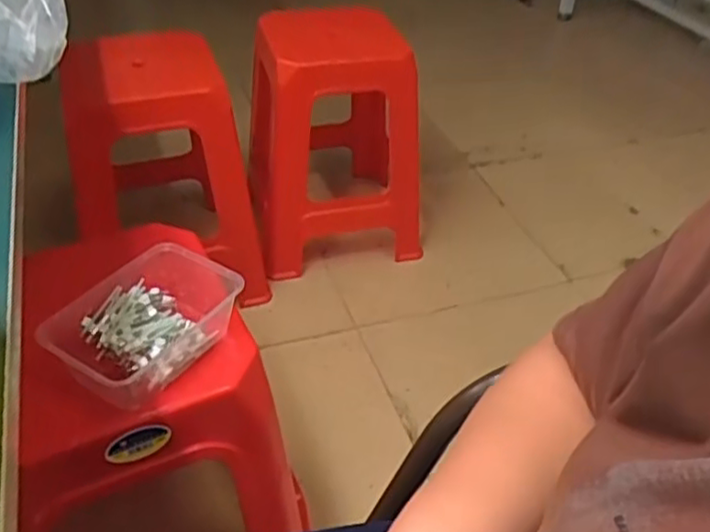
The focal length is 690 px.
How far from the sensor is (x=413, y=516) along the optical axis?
0.327 m

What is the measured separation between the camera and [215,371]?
67.8cm

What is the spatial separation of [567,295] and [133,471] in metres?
1.025

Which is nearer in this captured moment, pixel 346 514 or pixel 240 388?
pixel 240 388

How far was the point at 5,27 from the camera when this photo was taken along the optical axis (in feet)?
1.641

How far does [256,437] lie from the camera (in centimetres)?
70.9

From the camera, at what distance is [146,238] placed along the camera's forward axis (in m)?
0.809

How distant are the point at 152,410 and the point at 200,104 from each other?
2.221 ft

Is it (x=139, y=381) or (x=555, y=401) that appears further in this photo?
(x=139, y=381)

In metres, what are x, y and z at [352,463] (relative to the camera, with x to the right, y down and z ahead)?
(-0.004, 0.318, 1.109)

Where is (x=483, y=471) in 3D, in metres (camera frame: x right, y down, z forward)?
(0.063, 0.101, 0.337)

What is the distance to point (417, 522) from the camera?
322 mm

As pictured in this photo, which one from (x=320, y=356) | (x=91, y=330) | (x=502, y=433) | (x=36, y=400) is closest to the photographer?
(x=502, y=433)

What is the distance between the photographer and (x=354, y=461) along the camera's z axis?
43.80 inches

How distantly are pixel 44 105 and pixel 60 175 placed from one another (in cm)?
11.8

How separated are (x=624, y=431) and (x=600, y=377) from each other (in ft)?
0.165

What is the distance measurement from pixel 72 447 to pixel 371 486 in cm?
60.1

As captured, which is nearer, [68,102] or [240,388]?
[240,388]

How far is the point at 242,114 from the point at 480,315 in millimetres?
1143

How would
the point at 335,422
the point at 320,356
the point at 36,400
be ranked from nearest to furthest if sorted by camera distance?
the point at 36,400, the point at 335,422, the point at 320,356

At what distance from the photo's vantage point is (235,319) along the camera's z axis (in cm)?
70.2

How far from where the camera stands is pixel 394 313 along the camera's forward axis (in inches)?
54.24

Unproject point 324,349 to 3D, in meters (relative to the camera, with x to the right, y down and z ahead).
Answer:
(-0.059, 0.160, 1.316)
